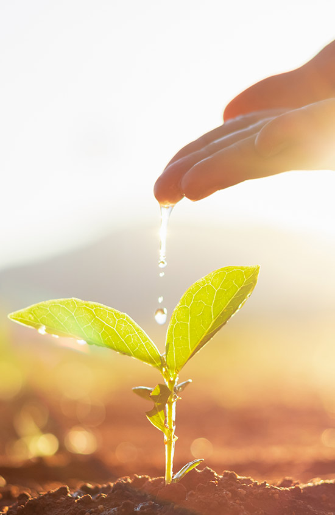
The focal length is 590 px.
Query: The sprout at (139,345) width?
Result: Approximately 106 millimetres.
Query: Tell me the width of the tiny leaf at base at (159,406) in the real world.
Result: I'd say 9 millimetres.
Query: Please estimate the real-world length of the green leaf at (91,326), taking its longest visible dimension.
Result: Probably 71 millimetres.
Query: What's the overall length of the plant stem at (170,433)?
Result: close to 48 millimetres
